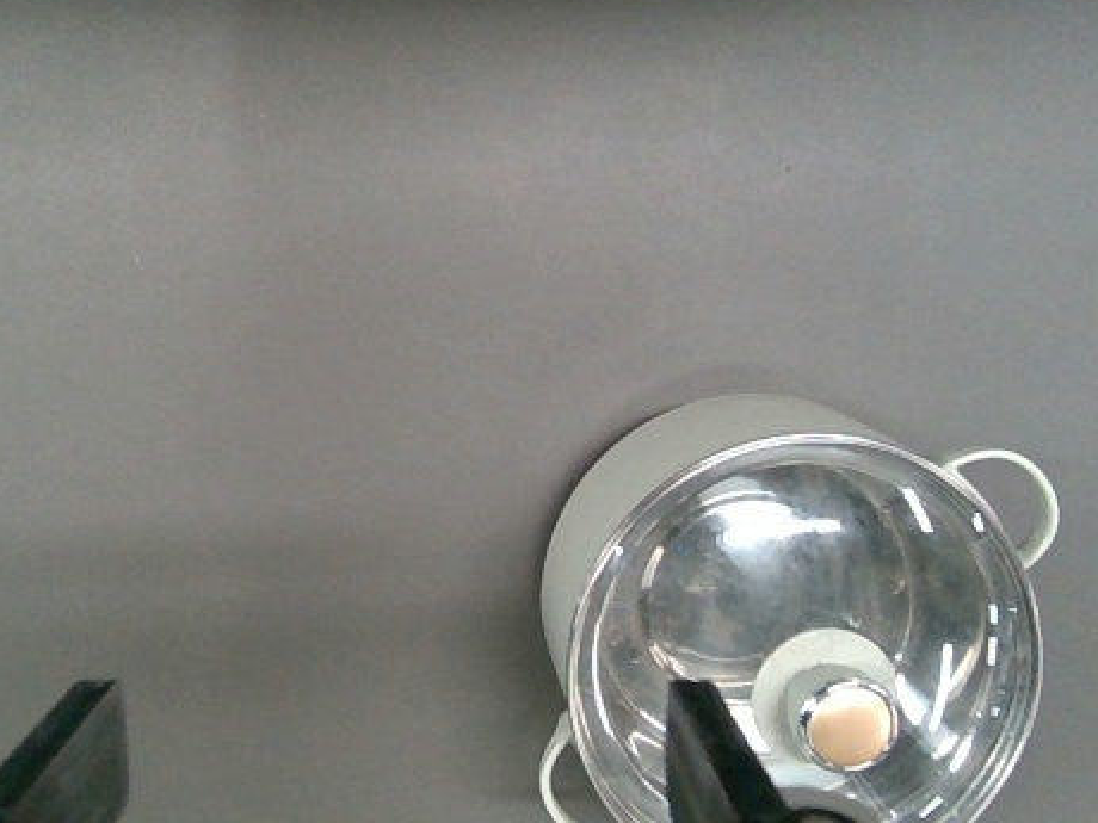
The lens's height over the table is 0.574 meters.
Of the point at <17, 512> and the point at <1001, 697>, the point at <1001, 697> is higher.
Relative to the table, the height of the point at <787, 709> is 0.175 meters.
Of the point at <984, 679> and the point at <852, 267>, the point at <852, 267> is lower.
